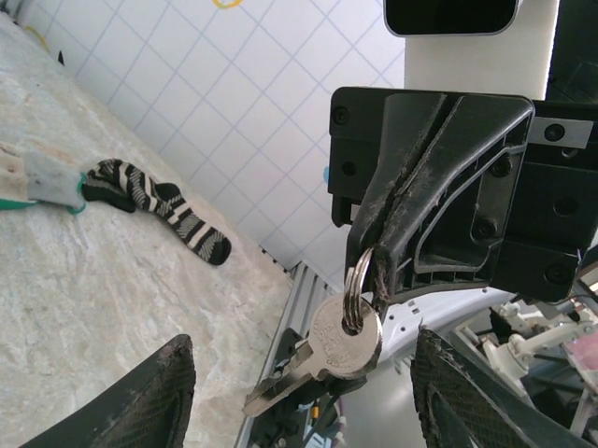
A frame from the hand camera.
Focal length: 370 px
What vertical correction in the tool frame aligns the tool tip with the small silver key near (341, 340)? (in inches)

0.5 inches up

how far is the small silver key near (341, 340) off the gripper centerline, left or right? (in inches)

0.3 inches to the right

